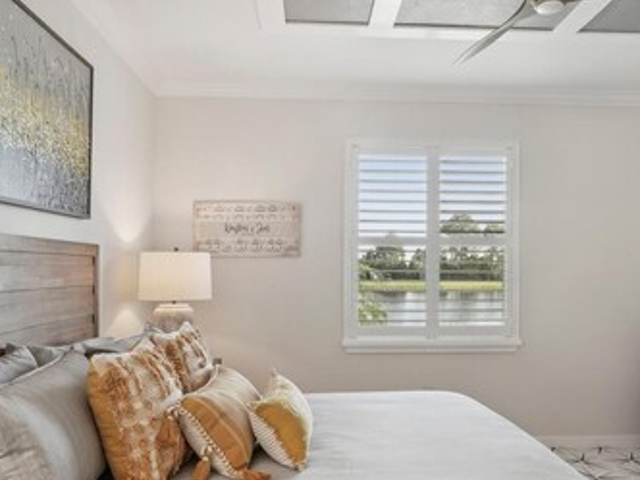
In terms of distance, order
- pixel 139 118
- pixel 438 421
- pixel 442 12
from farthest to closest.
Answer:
pixel 139 118 > pixel 442 12 > pixel 438 421

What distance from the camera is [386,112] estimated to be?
397 centimetres

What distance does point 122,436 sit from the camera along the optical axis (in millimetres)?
1532

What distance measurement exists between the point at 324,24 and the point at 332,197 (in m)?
1.29

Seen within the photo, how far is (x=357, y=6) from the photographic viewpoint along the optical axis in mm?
2745

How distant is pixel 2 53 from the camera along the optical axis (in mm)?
2008

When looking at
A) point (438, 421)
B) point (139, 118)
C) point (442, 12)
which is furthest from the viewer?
point (139, 118)

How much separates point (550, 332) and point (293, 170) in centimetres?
222

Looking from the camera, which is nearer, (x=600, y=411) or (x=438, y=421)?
(x=438, y=421)

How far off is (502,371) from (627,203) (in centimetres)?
156

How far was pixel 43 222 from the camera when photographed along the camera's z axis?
2303mm

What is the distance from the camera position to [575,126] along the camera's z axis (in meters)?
3.97

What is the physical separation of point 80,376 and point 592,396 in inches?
141

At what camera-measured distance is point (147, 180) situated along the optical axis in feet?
12.4

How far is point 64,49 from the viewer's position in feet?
8.15

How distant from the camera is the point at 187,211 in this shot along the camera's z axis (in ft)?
12.8

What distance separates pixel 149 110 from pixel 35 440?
114 inches

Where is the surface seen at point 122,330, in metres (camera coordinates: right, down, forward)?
(-1.14, 0.53, 3.19)

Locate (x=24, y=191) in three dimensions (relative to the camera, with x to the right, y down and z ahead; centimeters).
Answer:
(-112, -18, 212)

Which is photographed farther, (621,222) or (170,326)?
(621,222)

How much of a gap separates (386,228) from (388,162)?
1.58ft

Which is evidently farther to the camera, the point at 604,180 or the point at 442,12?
the point at 604,180

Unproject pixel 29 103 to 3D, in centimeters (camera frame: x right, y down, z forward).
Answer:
(-111, -52, 217)
